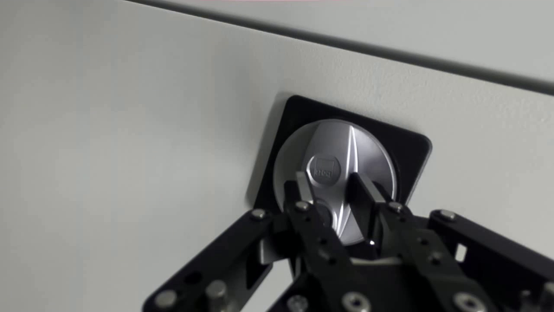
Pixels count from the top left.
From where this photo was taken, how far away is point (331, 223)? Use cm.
about 17.1 cm
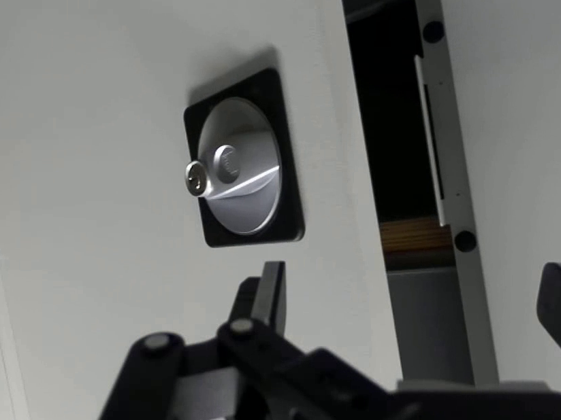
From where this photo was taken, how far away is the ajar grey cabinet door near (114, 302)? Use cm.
about 50.3 cm
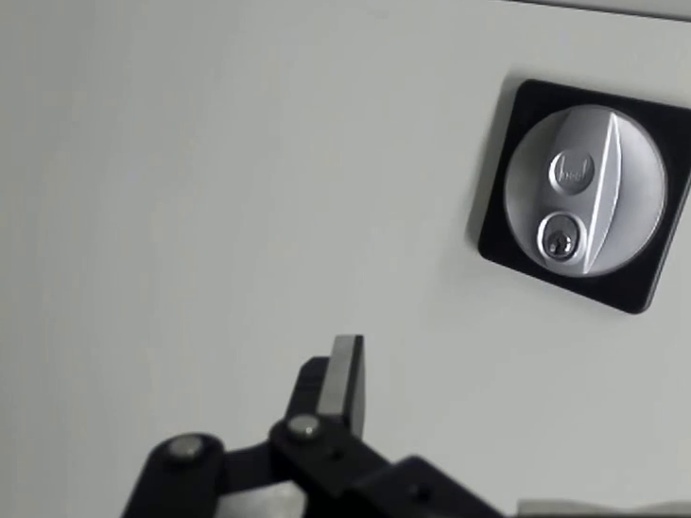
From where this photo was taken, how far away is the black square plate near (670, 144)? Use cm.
about 26.6 cm
